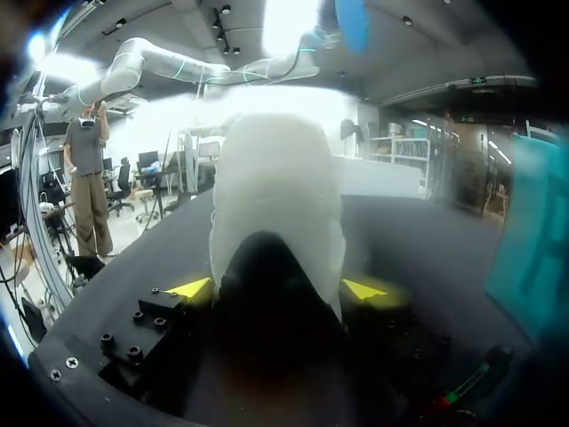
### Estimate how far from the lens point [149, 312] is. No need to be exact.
The camera is 2 in from point [149, 312].

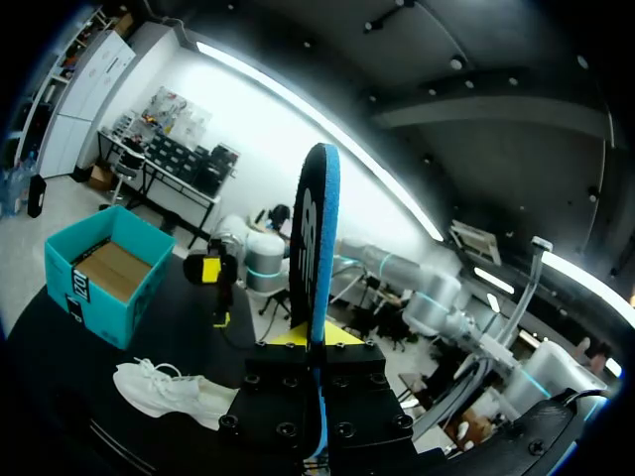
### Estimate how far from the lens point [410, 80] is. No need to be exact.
The camera is 71 in from point [410, 80].

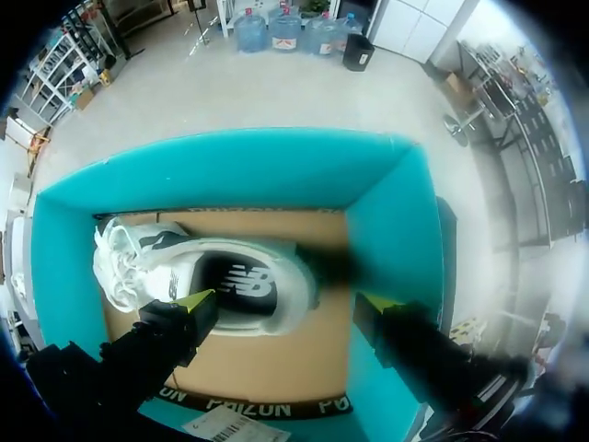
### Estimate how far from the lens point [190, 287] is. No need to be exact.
The camera is 5 in from point [190, 287].

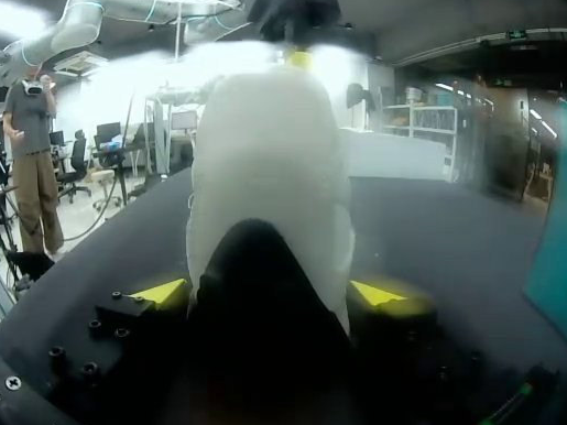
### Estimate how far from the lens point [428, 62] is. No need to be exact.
The camera is 129 in from point [428, 62].

